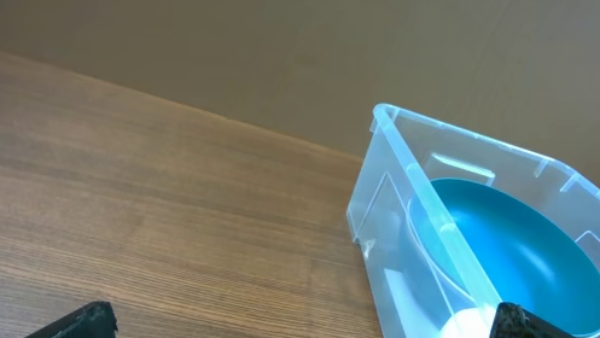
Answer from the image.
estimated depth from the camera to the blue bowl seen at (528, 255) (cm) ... 43
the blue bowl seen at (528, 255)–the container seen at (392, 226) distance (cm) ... 20
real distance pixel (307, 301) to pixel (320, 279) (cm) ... 3
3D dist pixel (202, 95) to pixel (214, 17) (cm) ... 11
